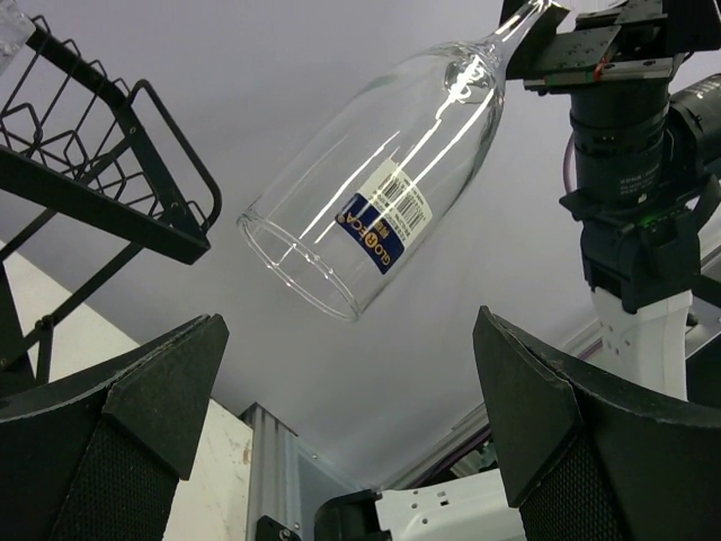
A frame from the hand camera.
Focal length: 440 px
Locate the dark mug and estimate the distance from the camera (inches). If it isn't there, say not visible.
not visible
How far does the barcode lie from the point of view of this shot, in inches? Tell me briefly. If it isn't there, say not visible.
I'd estimate 5.2 inches.
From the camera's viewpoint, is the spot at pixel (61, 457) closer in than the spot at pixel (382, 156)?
yes
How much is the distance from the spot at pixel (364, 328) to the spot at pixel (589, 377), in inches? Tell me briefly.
Around 23.7 inches.
